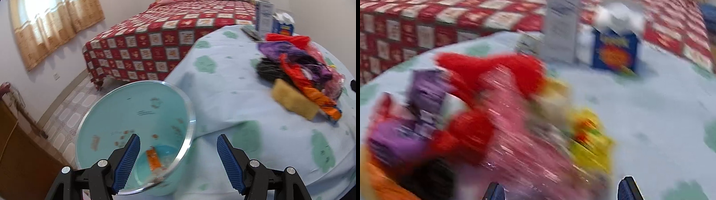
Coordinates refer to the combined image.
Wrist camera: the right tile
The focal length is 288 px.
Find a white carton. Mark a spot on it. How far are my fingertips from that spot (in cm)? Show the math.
Where the fingertips would meet: pixel (560, 193), depth ~ 12.9 cm
White carton: pixel (564, 28), depth ~ 42.1 cm
Ahead = object depth - fingertip depth = 42.1 - 12.9 = 29.2 cm
Right of the fingertips ~ 0.9 cm
Down from the fingertips ~ -16.6 cm
Straight-line distance = sqrt(ahead**2 + right**2 + down**2) = sqrt(29.2**2 + 0.9**2 + (-16.6)**2) = 33.6 cm
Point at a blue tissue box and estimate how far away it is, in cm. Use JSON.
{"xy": [616, 49], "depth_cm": 41.7}
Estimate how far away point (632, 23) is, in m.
0.390
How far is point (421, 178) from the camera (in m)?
0.183
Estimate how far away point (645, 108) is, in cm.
34.3
